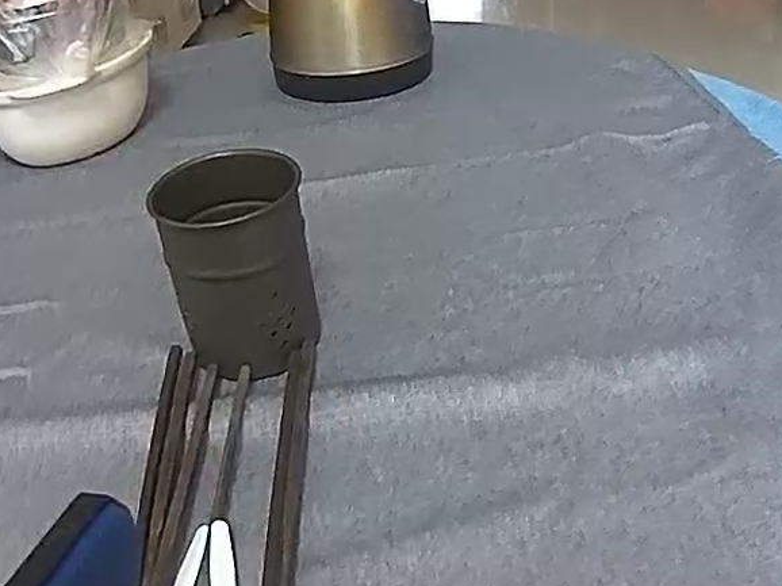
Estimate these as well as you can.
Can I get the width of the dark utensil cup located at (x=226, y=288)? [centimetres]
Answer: 7 centimetres
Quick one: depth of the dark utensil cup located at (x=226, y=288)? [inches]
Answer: 16 inches
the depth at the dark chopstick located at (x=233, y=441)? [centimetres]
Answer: 39 centimetres
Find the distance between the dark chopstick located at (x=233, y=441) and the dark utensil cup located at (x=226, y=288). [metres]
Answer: 0.07 metres
